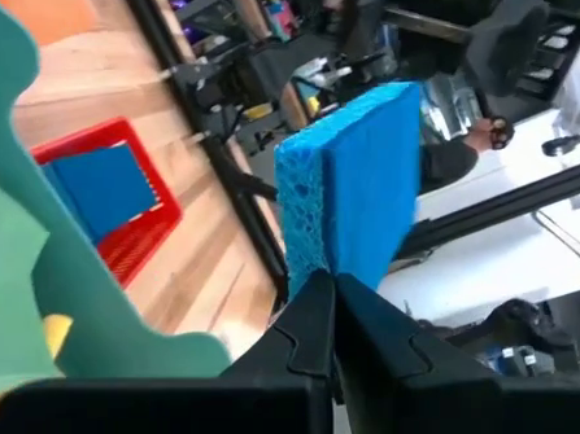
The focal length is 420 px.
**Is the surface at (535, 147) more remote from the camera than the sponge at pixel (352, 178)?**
Yes

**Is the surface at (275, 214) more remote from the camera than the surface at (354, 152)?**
Yes

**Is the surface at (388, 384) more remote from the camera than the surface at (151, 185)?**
No

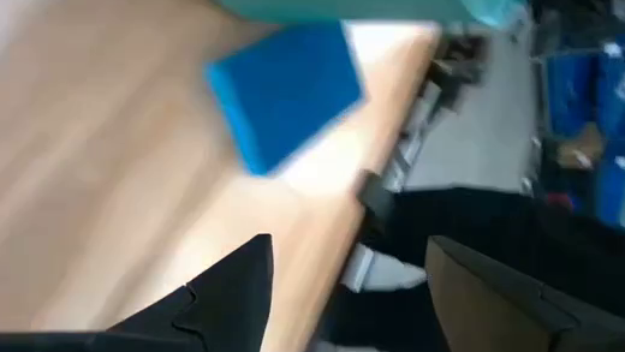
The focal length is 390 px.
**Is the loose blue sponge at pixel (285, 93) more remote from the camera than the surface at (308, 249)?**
No

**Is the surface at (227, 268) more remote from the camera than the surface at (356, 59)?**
No

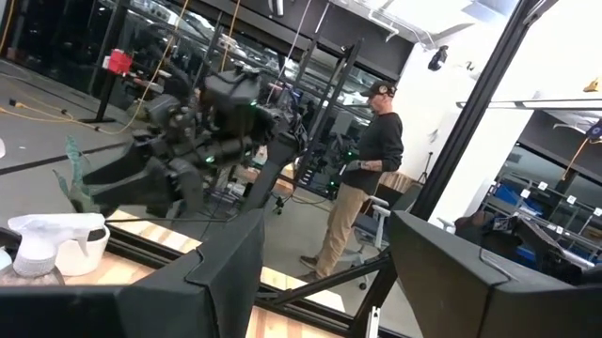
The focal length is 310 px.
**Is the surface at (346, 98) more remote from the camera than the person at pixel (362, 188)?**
Yes

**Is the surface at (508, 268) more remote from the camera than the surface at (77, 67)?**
No

